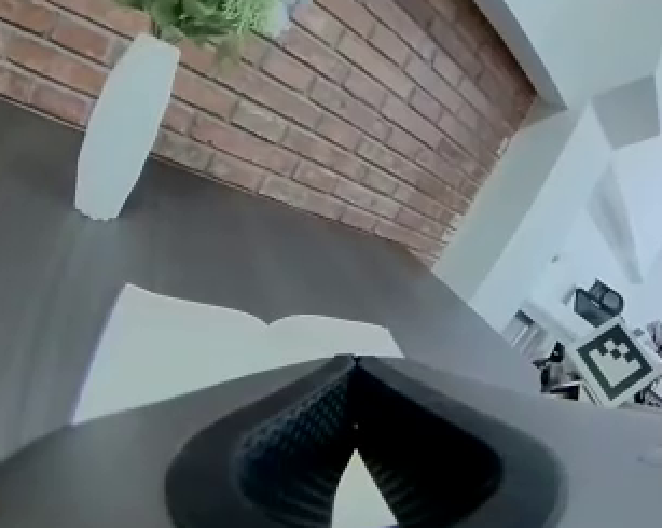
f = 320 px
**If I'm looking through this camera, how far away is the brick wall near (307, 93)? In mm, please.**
Approximately 614 mm.

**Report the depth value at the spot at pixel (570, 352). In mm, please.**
Approximately 230 mm.

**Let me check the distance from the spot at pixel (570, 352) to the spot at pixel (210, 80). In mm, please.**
Approximately 660 mm.

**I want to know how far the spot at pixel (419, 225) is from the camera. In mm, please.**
Approximately 995 mm.

